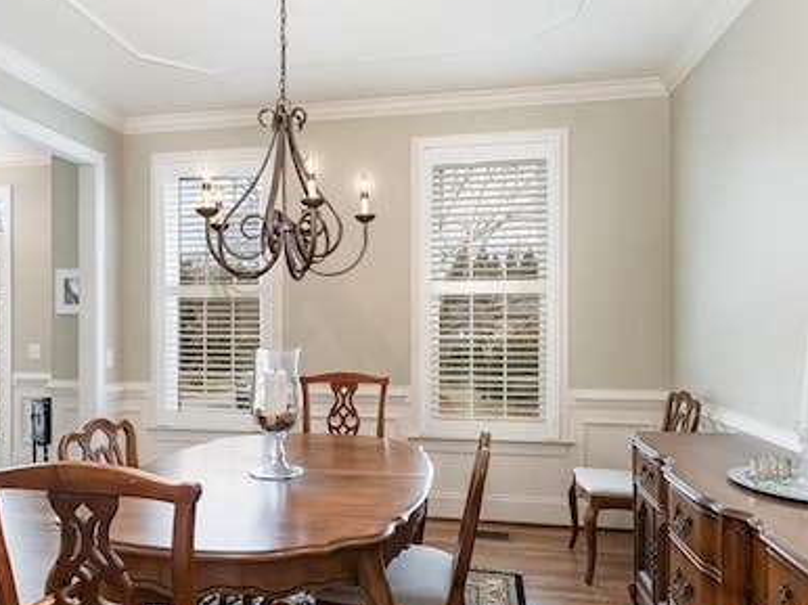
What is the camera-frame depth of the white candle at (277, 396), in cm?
215.0
